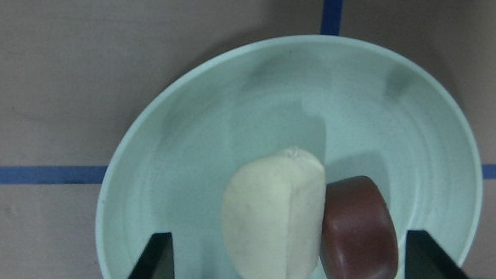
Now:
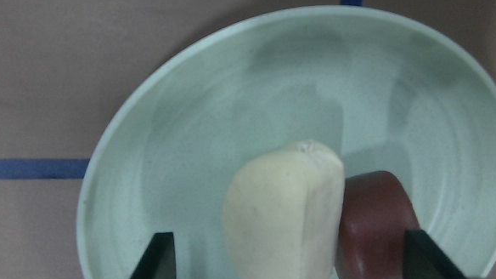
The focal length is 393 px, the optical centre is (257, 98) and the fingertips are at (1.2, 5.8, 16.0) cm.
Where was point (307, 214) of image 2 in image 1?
[292, 209]
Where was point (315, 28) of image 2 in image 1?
[299, 53]
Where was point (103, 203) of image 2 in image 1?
[118, 204]
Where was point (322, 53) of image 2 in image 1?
[306, 74]
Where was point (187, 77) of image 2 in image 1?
[191, 95]
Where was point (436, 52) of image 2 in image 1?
[404, 73]
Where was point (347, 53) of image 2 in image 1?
[328, 74]
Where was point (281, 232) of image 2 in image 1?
[270, 225]
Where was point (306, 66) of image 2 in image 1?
[292, 85]
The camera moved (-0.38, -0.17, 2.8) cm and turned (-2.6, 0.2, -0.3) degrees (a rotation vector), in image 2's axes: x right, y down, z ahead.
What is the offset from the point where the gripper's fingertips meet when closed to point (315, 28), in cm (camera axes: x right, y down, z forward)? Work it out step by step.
In image 1: (299, 53)
Lens distortion: small
With the camera's turn undone = (299, 53) rotated by (2.6, -0.2, 0.3) degrees = (298, 35)
Disparity in x = 298 - 315 = -17 px
Pixels from centre = 298 - 257 = 41 px
Depth = (focal length * move right - pixels from centre * move ahead) / disparity = (393 * (-0.38) - 41 * 2.8) / (-17) = (-149.34 - 114.8) / (-17) = -264.14 / (-17) = 15.5 cm
Right of the camera = (x - centre x) * depth / focal length = (315 - 257) * 15.5 / 393 = 2.3 cm
Down from the camera = (y - centre y) * depth / focal length = (28 - 98) * 15.5 / 393 = -2.8 cm
Offset = (right, down, depth) - fingertips = (2.3, -2.8, 15.5) - (1.2, 5.8, 16.0) = (1.1, -8.6, -0.5) cm
If I closed now, would that point be between the fingertips? no
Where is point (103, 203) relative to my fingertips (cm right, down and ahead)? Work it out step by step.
In image 1: (118, 204)
Lens distortion: small
With the camera's turn undone = (118, 204) rotated by (2.6, -0.2, 0.3) degrees = (117, 184)
Disparity in y = 184 - 203 = -19 px
Pixels from centre = 184 - 98 = 86 px
Depth = (focal length * move down - pixels from centre * move ahead) / disparity = (393 * (-0.17) - 86 * 2.8) / (-19) = (-66.81 - 240.8) / (-19) = -307.61 / (-19) = 16.2 cm
Right of the camera = (x - centre x) * depth / focal length = (103 - 257) * 16.2 / 393 = -6.3 cm
Down from the camera = (y - centre y) * depth / focal length = (203 - 98) * 16.2 / 393 = 4.3 cm
Offset = (right, down, depth) - fingertips = (-6.3, 4.3, 16.2) - (1.2, 5.8, 16.0) = (-7.5, -1.5, 0.2) cm
If I closed now, would that point be between the fingertips? no
